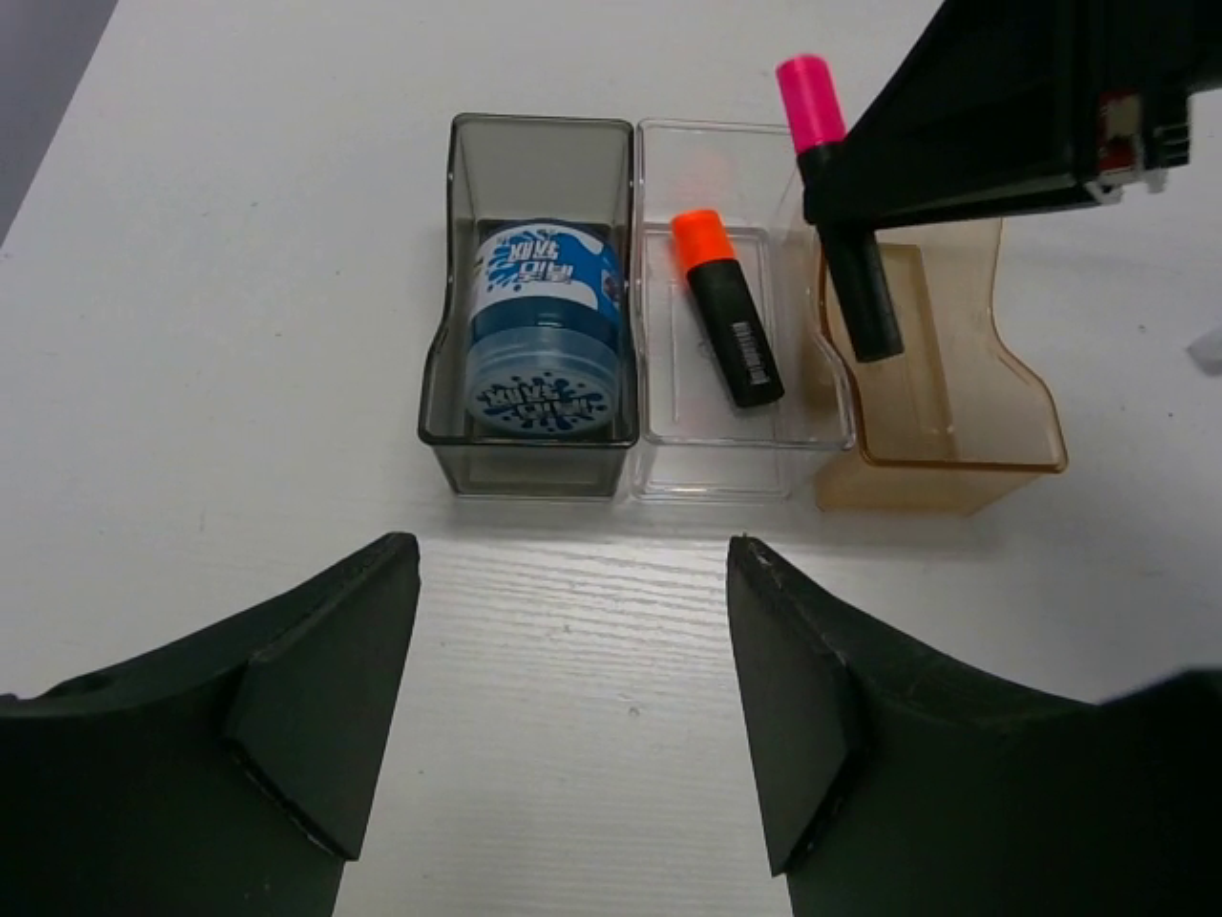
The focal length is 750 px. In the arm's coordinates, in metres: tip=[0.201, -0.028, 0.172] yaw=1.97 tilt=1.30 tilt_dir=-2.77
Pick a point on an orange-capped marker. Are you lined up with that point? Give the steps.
Orange-capped marker: pixel (711, 266)
Going straight down, the gripper lands at: (549, 674)
Offset right in the image ≈ 0.070 m
Offset up in the image ≈ 0.187 m
Image right, in the arm's axes = (cos(yaw), sin(yaw)) = (cos(1.97), sin(1.97)) = (-0.389, 0.921)
Image up, in the arm's axes = (-sin(yaw), cos(yaw)) = (-0.921, -0.389)
Move = offset right × image right + offset up × image up = 0.070 × (-0.389, 0.921) + 0.187 × (-0.921, -0.389) = (-0.199, -0.008) m
New position = tip + move = (0.201, -0.028) + (-0.199, -0.008) = (0.002, -0.036) m
Distance to move = √((-0.199)² + (-0.008)²) = 0.199 m
Lined up (within 0.02 m)? 0.199 ≥ 0.02, so no
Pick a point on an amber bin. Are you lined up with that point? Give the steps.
Amber bin: pixel (957, 421)
Going straight down, the gripper lands at: (549, 674)
Offset right in the image ≈ 0.189 m
Offset up in the image ≈ 0.118 m
Image right, in the arm's axes = (cos(yaw), sin(yaw)) = (cos(1.97), sin(1.97)) = (-0.389, 0.921)
Image up, in the arm's axes = (-sin(yaw), cos(yaw)) = (-0.921, -0.389)
Move = offset right × image right + offset up × image up = 0.189 × (-0.389, 0.921) + 0.118 × (-0.921, -0.389) = (-0.182, 0.128) m
New position = tip + move = (0.201, -0.028) + (-0.182, 0.128) = (0.019, 0.100) m
Distance to move = √((-0.182)² + 0.128²) = 0.223 m
Lined up (within 0.02 m)? 0.223 ≥ 0.02, so no
